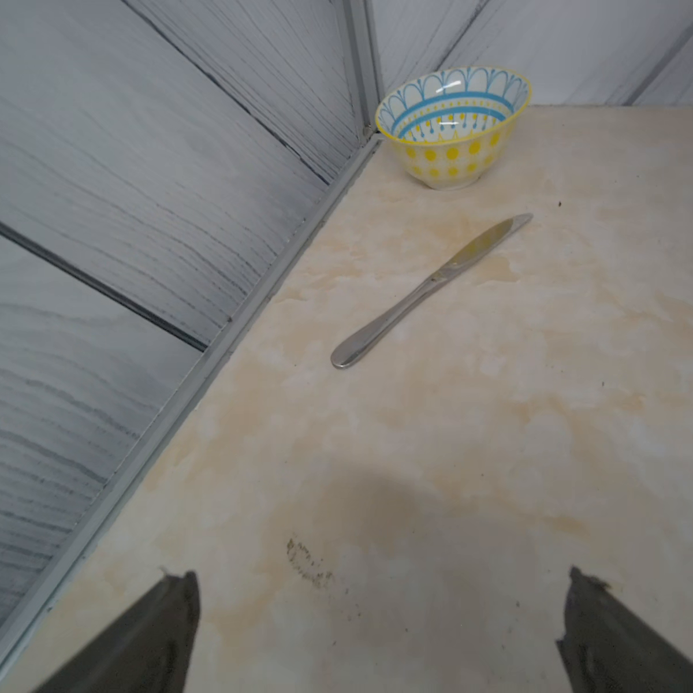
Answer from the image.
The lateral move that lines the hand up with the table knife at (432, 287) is 0.05 m right.
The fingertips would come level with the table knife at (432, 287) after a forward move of 0.21 m.
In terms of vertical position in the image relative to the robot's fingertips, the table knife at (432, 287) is further up.
